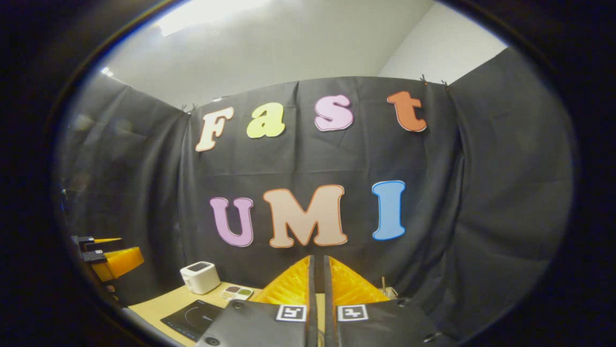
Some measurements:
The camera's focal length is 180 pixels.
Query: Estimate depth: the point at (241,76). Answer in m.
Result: 1.672
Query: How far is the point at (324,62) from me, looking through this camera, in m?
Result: 1.624
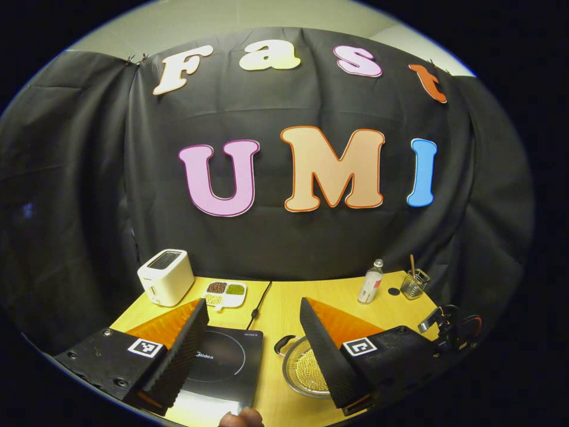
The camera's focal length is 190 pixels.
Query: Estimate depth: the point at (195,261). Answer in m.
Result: 0.672
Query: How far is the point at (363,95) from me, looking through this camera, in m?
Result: 0.479
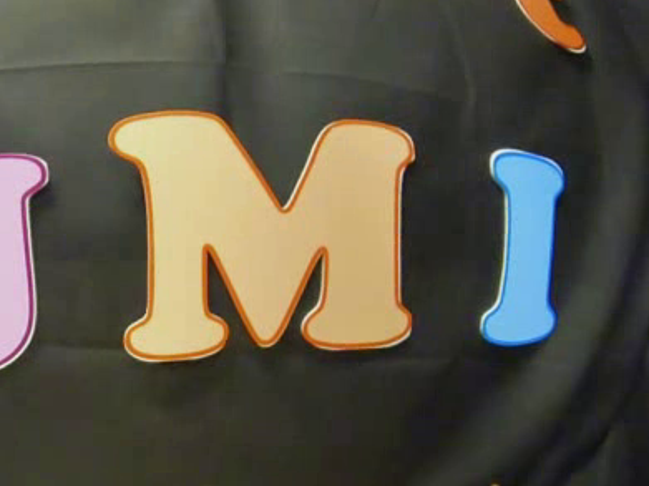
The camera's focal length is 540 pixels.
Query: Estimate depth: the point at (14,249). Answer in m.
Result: 0.480
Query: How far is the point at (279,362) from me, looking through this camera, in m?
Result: 0.585
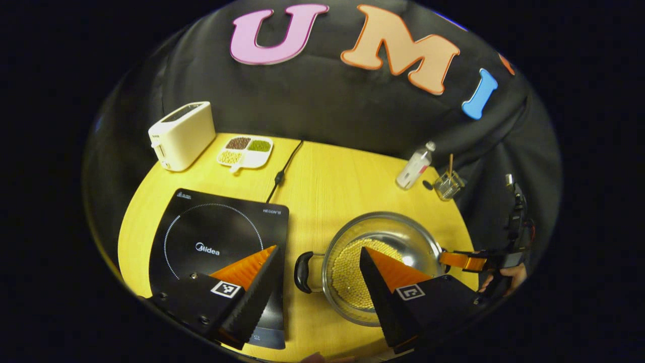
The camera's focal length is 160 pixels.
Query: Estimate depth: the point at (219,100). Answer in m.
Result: 0.372
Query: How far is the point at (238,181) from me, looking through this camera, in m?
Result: 0.362
